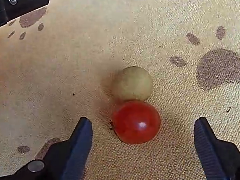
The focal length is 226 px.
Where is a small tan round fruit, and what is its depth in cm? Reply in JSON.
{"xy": [131, 84], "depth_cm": 14.4}
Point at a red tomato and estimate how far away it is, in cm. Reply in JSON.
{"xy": [136, 122], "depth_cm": 12.4}
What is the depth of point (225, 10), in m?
0.194
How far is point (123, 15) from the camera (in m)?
0.215
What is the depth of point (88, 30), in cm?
21.5
